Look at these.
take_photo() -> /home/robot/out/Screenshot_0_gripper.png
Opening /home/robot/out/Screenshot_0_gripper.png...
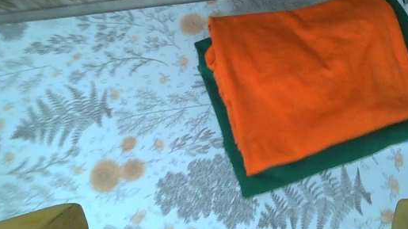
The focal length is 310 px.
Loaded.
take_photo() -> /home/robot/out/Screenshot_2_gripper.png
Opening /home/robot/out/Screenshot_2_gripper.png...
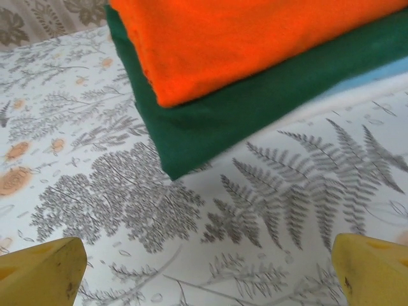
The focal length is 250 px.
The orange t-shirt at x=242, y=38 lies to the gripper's right.
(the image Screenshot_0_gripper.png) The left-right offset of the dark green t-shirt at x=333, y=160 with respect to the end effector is 11.8 centimetres right.
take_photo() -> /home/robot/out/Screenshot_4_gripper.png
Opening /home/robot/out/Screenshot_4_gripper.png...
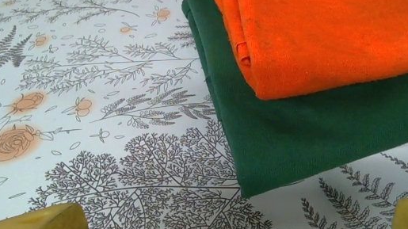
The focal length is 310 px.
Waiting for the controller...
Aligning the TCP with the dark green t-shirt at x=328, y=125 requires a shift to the right.
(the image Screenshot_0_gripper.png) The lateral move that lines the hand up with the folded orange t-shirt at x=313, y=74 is 9.4 centimetres right.
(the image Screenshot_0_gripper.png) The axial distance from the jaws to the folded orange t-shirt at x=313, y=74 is 28.1 centimetres.
